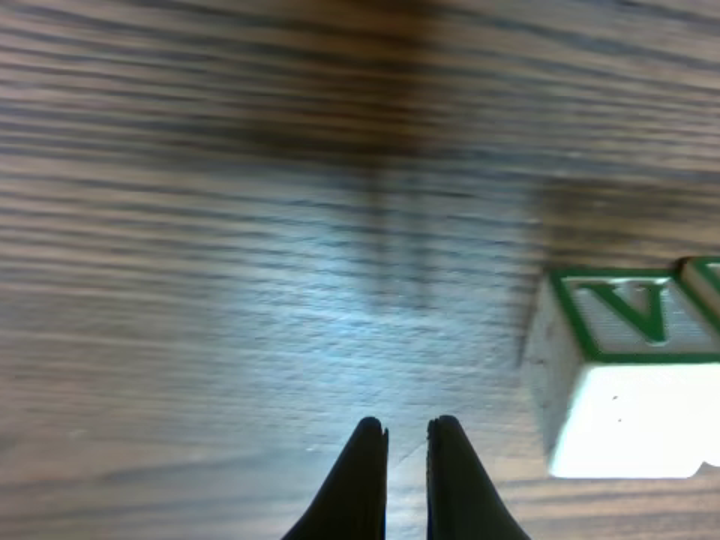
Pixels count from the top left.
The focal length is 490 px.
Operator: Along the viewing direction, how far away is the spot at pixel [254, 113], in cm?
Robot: It's about 8.8 cm away.
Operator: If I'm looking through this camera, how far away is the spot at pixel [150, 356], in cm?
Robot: It's roughly 12.1 cm from the lens.
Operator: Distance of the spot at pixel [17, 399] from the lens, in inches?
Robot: The spot at pixel [17, 399] sits about 5.2 in away.
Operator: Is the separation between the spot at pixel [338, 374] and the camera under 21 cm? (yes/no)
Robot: yes
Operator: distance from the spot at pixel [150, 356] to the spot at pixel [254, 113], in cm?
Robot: roughly 6.6 cm
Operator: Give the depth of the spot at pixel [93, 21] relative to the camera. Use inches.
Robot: About 3.2 in.
